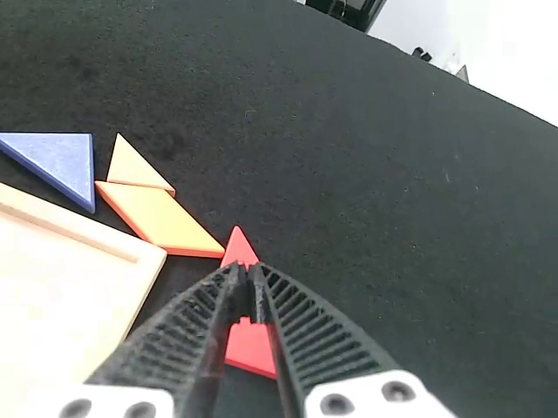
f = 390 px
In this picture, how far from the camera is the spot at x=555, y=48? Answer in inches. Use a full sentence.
The depth of the spot at x=555, y=48 is 25.0 inches.
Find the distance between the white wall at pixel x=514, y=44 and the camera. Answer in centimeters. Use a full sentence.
The white wall at pixel x=514, y=44 sits 67.6 centimeters from the camera.
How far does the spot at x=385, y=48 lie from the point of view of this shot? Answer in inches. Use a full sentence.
The camera is separated from the spot at x=385, y=48 by 14.7 inches.
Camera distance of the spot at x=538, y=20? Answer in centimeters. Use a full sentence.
The spot at x=538, y=20 appears at a camera distance of 63.8 centimeters.
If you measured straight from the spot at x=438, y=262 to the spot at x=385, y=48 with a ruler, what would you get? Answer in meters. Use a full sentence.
Going straight from the spot at x=438, y=262 to the spot at x=385, y=48 covers 0.220 meters.
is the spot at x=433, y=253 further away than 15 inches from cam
no
